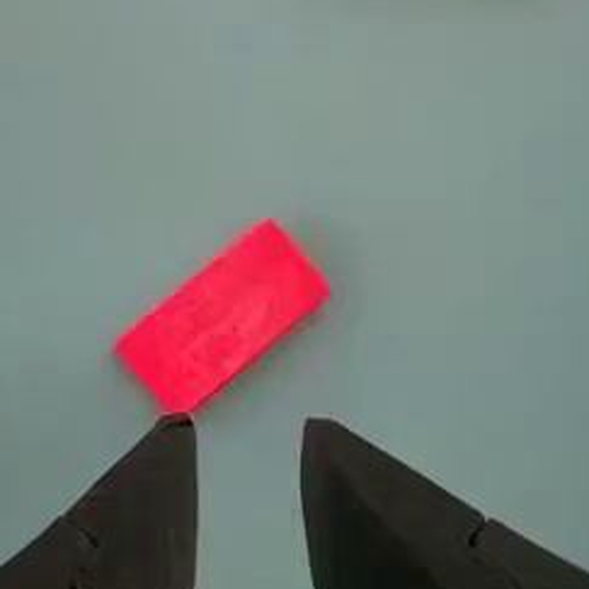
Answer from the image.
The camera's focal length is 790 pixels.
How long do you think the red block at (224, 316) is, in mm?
61 millimetres.
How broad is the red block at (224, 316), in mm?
30 millimetres.
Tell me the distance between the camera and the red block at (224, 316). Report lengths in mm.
229 millimetres.
